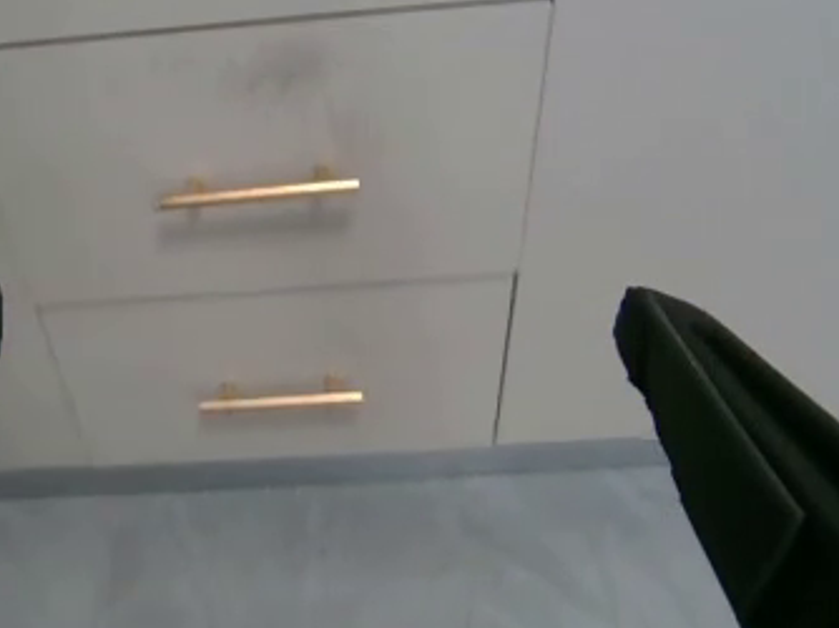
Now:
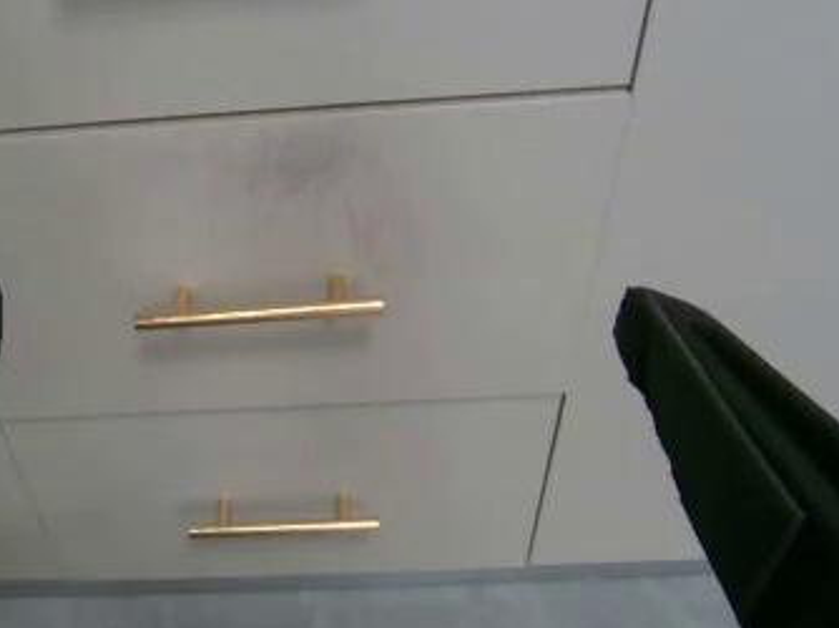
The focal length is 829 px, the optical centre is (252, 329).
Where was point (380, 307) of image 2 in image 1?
[356, 187]
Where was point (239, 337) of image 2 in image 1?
[241, 224]
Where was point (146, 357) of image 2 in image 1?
[163, 244]
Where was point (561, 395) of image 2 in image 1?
[513, 274]
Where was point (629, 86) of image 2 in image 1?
out of view
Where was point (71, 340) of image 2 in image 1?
[100, 229]
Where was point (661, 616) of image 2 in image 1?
[613, 492]
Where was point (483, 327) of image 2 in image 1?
[444, 213]
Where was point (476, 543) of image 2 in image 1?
[448, 425]
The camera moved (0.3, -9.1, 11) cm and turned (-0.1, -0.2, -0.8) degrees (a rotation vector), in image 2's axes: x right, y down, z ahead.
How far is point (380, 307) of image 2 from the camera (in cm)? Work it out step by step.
Same point in image 1: (356, 187)
Lens distortion: small
With the camera's turn undone = (356, 187) rotated by (0.1, 0.2, 0.8) degrees = (361, 187)
Parallax in y = 187 - 307 = -120 px
Pixels from centre = 187 - 329 = -142 px
Depth = (focal length · move down - pixels from centre · move ahead) / parallax = (829 · (-9.1) - (-142) · 11) / (-120) = (-7543.9 - (-1562)) / (-120) = -5981.9 / (-120) = 49.8 cm
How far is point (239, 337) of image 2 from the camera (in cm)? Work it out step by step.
Same point in image 1: (241, 224)
Lens distortion: small
With the camera's turn undone = (241, 224) rotated by (0.1, 0.2, 0.8) degrees = (245, 222)
Parallax in y = 222 - 337 = -115 px
Pixels from centre = 222 - 329 = -107 px
Depth = (focal length · move down - pixels from centre · move ahead) / parallax = (829 · (-9.1) - (-107) · 11) / (-115) = (-7543.9 - (-1177)) / (-115) = -6366.9 / (-115) = 55.4 cm
